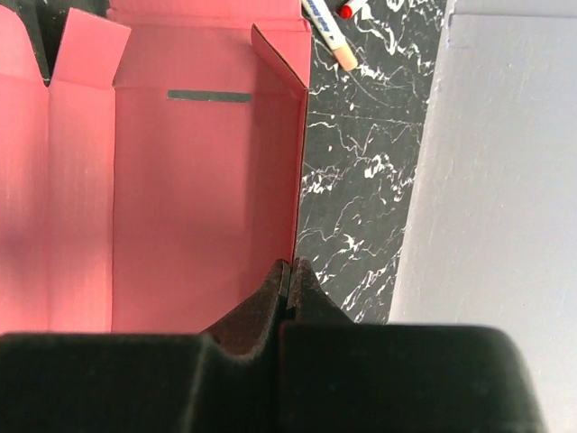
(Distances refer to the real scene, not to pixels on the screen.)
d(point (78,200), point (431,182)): 21.3 in
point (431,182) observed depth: 23.4 in
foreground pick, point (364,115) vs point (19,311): point (19,311)
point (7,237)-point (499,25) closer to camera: point (7,237)
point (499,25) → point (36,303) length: 23.6 in
